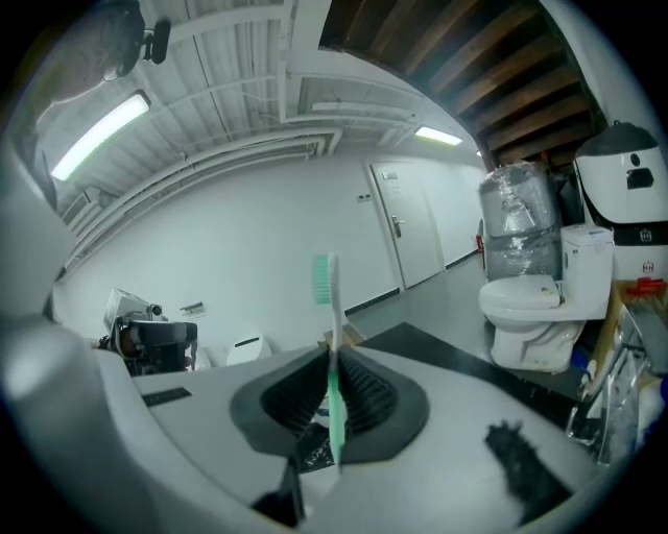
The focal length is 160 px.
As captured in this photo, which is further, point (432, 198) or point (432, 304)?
point (432, 198)

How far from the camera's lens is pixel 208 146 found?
135.2 centimetres

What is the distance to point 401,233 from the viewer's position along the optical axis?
2294 mm

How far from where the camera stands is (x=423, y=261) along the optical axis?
2.426 metres

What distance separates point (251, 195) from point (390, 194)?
1.992m

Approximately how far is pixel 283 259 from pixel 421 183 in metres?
2.654

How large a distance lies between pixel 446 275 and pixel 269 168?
319.8 centimetres

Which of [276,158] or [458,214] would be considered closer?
[276,158]

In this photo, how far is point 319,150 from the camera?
185.2 cm

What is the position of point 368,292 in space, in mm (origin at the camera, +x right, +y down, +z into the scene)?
(473, 383, 2159)

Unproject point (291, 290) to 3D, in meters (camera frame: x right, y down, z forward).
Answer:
(-0.530, 0.308, 1.871)

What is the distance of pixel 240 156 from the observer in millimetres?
1520

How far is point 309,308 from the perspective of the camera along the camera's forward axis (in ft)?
6.341

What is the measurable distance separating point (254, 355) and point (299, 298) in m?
0.816

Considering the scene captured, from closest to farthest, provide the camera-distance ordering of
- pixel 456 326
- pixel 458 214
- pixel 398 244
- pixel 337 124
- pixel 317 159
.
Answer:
pixel 456 326, pixel 337 124, pixel 317 159, pixel 398 244, pixel 458 214

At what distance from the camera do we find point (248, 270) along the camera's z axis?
1734 millimetres

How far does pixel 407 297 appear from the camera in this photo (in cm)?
207.5
